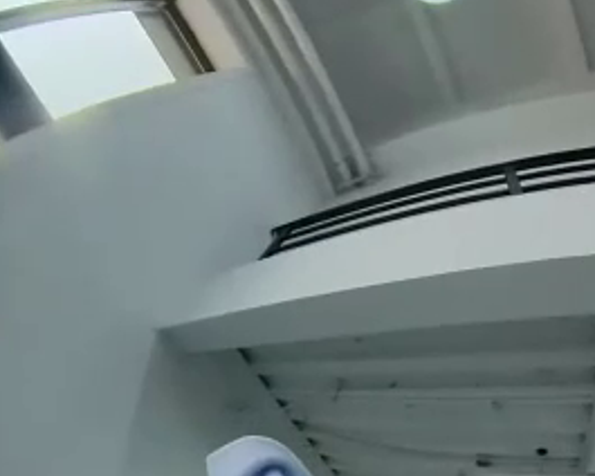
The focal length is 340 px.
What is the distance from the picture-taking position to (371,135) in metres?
3.485

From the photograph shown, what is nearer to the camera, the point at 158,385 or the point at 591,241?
the point at 591,241

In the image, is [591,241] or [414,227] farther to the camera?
[414,227]

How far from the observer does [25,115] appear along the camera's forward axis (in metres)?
1.706

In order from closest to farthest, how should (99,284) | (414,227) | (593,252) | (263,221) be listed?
(593,252)
(414,227)
(99,284)
(263,221)

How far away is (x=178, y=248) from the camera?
1.973 meters

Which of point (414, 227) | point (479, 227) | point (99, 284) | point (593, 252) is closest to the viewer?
point (593, 252)

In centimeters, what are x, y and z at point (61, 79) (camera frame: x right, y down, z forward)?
(-144.4, -110.4, 198.8)

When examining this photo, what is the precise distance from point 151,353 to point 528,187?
6.877ft

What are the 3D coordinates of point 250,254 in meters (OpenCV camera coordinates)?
(-0.336, 0.113, 2.470)

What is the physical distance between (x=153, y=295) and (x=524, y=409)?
1.980m

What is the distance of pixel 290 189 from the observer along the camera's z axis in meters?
3.158

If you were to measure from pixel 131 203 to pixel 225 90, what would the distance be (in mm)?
1400

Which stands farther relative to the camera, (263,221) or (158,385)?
(263,221)

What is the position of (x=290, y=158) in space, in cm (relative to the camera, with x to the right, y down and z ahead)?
(-6.1, -74.2, 330.5)

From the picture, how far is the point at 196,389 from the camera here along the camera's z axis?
1.746 metres

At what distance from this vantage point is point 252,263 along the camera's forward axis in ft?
5.758

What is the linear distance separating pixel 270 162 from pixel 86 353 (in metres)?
2.137

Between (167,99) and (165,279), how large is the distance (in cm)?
120.4

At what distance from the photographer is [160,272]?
1.820 m

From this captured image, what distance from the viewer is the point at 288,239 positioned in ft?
8.343

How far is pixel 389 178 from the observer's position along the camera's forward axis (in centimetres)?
346.8

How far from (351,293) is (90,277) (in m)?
1.218
